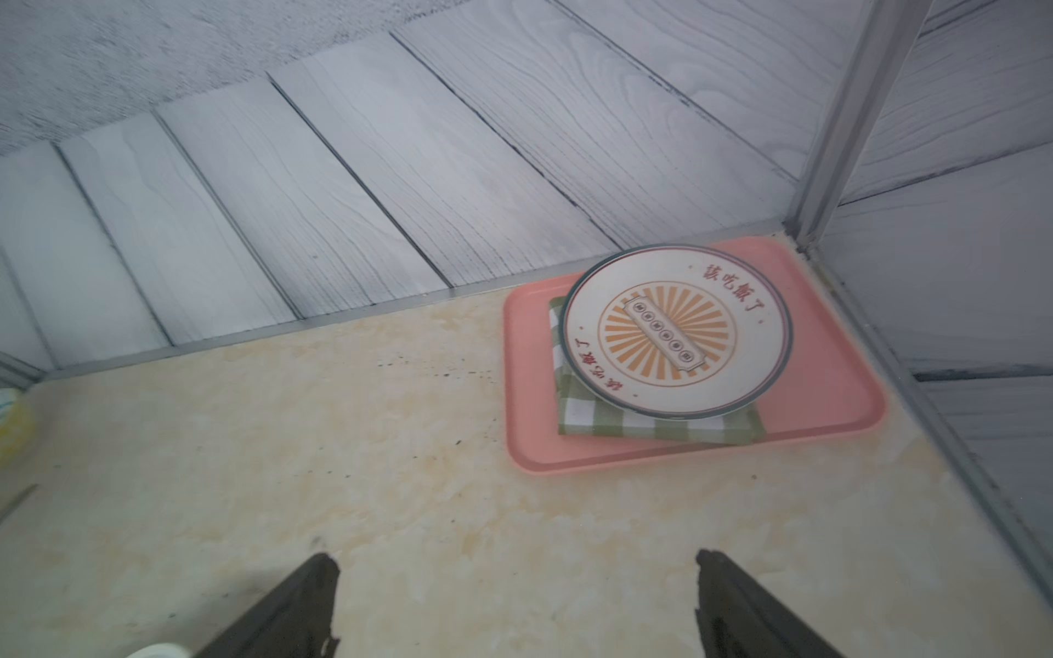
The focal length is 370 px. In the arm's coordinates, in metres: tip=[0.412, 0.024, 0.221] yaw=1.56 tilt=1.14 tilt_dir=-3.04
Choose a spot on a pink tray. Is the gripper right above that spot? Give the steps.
Pink tray: at (821, 399)
Spot straight below the gripper: (592, 622)
Error right in the picture: about 0.202 m
Error up in the picture: about 0.137 m
Picture right, in the arm's axes = (cos(yaw), sin(yaw)) = (cos(1.56), sin(1.56)) = (0.011, 1.000)
Picture up, in the arm's axes = (-sin(yaw), cos(yaw)) = (-1.000, 0.011)
Move = error right * picture right + error up * picture up = 0.202 * (0.011, 1.000) + 0.137 * (-1.000, 0.011) = (-0.135, 0.204) m
Goal = tip + move = (0.412, 0.024) + (-0.135, 0.204) = (0.277, 0.228) m
Distance to move = sqrt((-0.135)^2 + 0.204^2) = 0.245 m
Lined up (within 0.02 m)? 0.245 >= 0.02, so no
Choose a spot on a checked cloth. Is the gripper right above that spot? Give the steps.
Checked cloth: at (655, 427)
Spot straight below the gripper: (592, 622)
Error right in the picture: about 0.066 m
Error up in the picture: about 0.116 m
Picture right, in the arm's axes = (cos(yaw), sin(yaw)) = (cos(1.56), sin(1.56)) = (0.011, 1.000)
Picture up, in the arm's axes = (-sin(yaw), cos(yaw)) = (-1.000, 0.011)
Move = error right * picture right + error up * picture up = 0.066 * (0.011, 1.000) + 0.116 * (-1.000, 0.011) = (-0.115, 0.067) m
Goal = tip + move = (0.412, 0.024) + (-0.115, 0.067) = (0.297, 0.091) m
Distance to move = sqrt((-0.115)^2 + 0.067^2) = 0.133 m
Lined up (within 0.02 m)? 0.133 >= 0.02, so no
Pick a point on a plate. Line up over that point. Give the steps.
Plate: at (674, 330)
Spot straight below the gripper: (592, 622)
Error right in the picture: about 0.100 m
Error up in the picture: about 0.199 m
Picture right, in the arm's axes = (cos(yaw), sin(yaw)) = (cos(1.56), sin(1.56)) = (0.011, 1.000)
Picture up, in the arm's axes = (-sin(yaw), cos(yaw)) = (-1.000, 0.011)
Move = error right * picture right + error up * picture up = 0.100 * (0.011, 1.000) + 0.199 * (-1.000, 0.011) = (-0.198, 0.102) m
Goal = tip + move = (0.412, 0.024) + (-0.198, 0.102) = (0.214, 0.126) m
Distance to move = sqrt((-0.198)^2 + 0.102^2) = 0.223 m
Lined up already (within 0.02 m)? 0.223 >= 0.02, so no
